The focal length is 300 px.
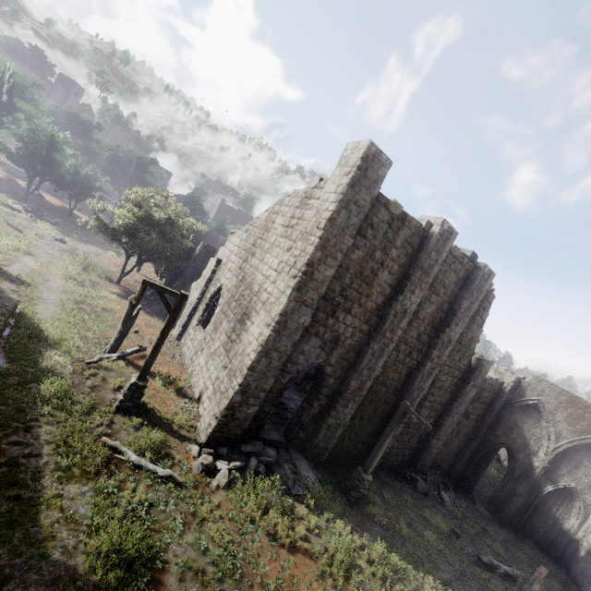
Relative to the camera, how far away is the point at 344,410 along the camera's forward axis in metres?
13.6

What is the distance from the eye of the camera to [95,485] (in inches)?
299

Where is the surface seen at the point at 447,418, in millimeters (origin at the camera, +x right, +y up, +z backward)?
(9358, -7594, -18203)

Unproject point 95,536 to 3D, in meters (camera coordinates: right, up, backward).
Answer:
(-4.39, -5.31, -6.49)

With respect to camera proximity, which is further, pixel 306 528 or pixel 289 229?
pixel 289 229

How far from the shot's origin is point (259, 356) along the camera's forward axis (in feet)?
35.0

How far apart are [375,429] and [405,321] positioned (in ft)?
21.1

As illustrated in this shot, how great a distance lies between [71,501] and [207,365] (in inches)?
299

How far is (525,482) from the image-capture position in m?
20.0

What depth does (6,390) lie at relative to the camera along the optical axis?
8.98m

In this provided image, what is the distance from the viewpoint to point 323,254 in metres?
10.5

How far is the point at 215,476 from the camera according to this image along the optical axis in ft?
32.0

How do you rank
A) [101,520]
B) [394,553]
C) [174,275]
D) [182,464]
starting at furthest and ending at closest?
[174,275], [394,553], [182,464], [101,520]

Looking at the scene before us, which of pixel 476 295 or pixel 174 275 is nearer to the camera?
pixel 476 295

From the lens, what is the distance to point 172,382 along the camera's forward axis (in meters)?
13.5

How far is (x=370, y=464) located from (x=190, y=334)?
12.0m

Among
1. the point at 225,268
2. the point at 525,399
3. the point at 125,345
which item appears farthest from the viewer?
the point at 525,399

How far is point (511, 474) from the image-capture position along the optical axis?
2047cm

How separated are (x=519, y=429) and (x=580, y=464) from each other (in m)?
3.68

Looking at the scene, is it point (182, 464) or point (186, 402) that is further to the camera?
point (186, 402)

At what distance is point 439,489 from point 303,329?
15.6 meters

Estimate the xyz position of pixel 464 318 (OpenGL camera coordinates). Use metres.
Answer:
(8.79, -1.18, -15.41)

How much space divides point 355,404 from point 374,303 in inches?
192
